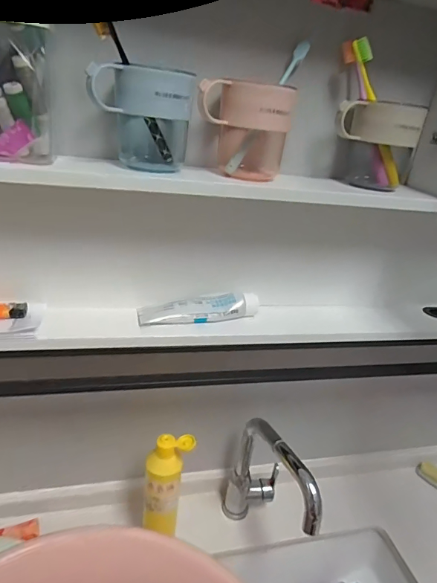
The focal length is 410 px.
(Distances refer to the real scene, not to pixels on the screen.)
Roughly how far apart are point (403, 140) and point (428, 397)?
0.639 meters

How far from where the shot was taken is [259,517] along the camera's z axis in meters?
0.744

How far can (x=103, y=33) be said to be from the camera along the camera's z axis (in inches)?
15.28

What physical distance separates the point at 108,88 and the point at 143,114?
0.067 meters

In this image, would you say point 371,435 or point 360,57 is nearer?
point 360,57

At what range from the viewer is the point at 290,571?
80.2 centimetres

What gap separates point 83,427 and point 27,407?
4.29 inches

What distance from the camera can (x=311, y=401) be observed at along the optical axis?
1.041 metres

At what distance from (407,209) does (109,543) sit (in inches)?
22.01

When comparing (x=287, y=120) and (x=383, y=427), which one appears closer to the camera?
(x=287, y=120)

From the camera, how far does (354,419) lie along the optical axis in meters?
1.016

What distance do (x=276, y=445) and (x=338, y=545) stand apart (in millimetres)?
344

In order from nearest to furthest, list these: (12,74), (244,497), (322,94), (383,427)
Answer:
(12,74) → (322,94) → (244,497) → (383,427)

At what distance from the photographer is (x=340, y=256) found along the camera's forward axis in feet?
2.086

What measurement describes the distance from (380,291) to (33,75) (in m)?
0.535

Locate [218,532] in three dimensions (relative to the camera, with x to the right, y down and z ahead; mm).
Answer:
(1, 427, 733)

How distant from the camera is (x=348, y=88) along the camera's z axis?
53.6 cm

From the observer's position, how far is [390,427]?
3.239 ft

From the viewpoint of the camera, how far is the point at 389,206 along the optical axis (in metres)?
0.554

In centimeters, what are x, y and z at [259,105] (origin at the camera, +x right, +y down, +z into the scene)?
(4.5, -20.0, 44.8)

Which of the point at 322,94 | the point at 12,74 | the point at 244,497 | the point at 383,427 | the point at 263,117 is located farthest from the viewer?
the point at 383,427

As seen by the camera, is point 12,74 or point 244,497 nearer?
point 12,74

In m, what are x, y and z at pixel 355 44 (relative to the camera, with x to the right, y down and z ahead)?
(0.157, -0.283, 0.476)
